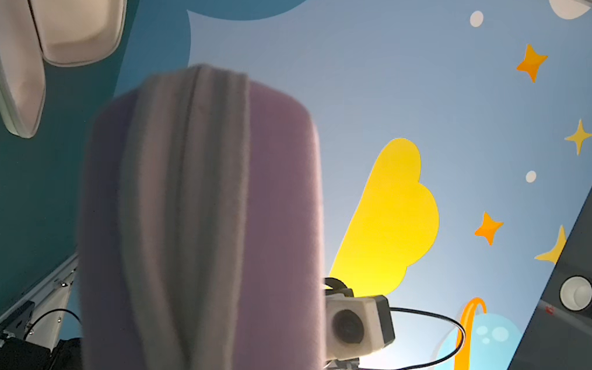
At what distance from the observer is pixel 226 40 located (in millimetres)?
666

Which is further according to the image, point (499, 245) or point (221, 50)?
point (499, 245)

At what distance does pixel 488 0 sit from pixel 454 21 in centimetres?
6.7

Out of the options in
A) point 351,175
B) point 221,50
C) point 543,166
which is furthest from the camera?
point 543,166

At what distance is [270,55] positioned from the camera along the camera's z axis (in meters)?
0.69

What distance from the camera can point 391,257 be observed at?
82.0 centimetres

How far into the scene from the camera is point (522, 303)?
0.91 metres

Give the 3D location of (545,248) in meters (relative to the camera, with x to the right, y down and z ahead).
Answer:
(0.484, 0.118, 0.894)

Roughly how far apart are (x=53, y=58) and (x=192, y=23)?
35.4 cm

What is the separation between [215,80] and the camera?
3.22 inches

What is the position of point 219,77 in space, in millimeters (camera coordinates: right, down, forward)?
(-17, -21, 82)

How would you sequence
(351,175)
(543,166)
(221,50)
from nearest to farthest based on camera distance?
(221,50)
(351,175)
(543,166)

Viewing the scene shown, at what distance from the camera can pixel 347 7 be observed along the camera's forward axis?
705 millimetres

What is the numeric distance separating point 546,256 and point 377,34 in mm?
548

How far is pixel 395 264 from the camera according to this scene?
0.82m

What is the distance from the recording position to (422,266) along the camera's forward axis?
2.758ft

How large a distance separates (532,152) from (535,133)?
0.109 ft

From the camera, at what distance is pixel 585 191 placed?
2.908 ft

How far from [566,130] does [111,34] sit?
83.8 cm

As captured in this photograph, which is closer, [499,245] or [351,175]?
[351,175]

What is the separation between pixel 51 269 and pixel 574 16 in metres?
1.00

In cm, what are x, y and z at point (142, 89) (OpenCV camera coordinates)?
(-3.4, -2.0, 8.1)

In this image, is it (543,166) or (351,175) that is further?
(543,166)
